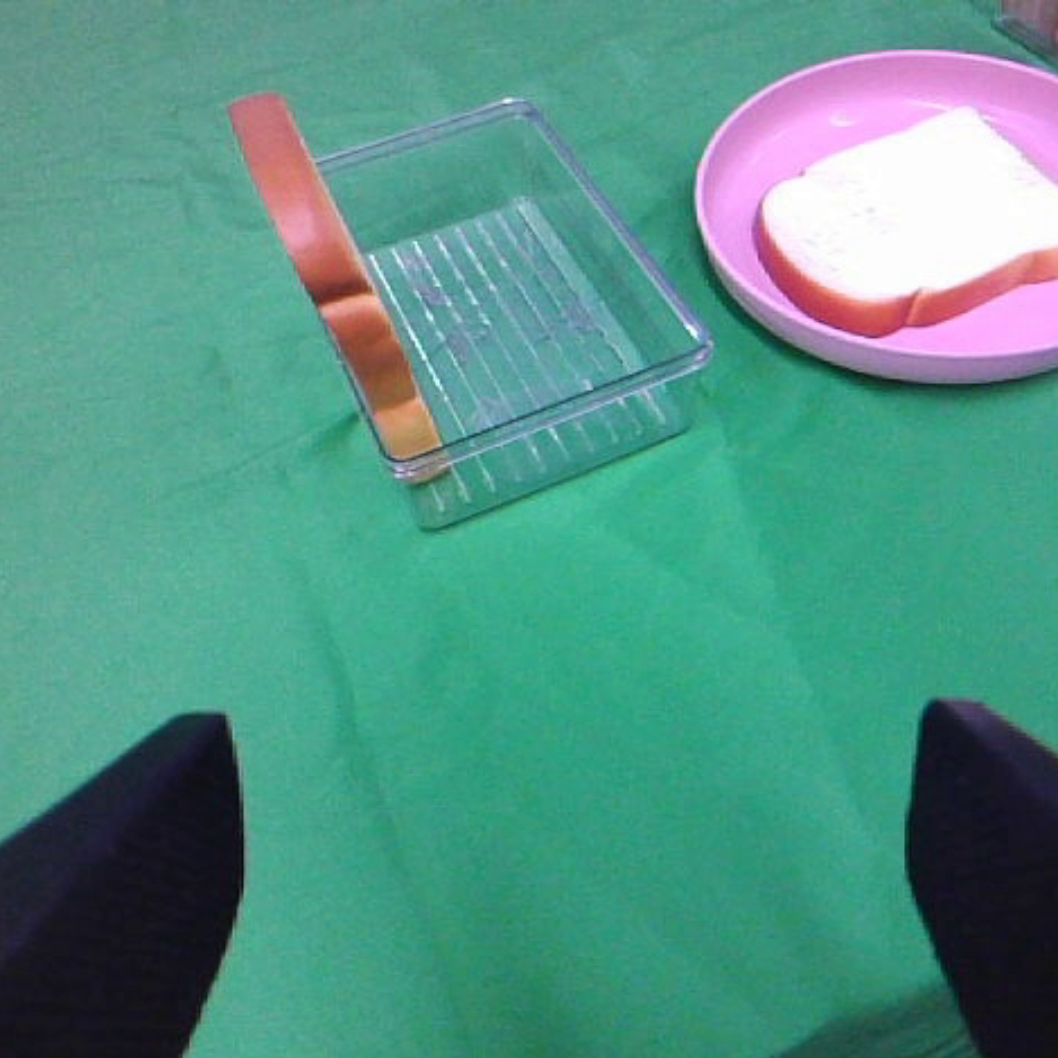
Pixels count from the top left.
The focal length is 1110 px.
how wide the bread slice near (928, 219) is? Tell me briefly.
Edge to edge, the bread slice near (928, 219) spans 0.135 metres.
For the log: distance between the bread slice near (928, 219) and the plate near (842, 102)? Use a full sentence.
The real-world distance between the bread slice near (928, 219) and the plate near (842, 102) is approximately 0.104 metres.
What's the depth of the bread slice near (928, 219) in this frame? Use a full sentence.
By my estimate, the bread slice near (928, 219) is 0.492 metres from the camera.
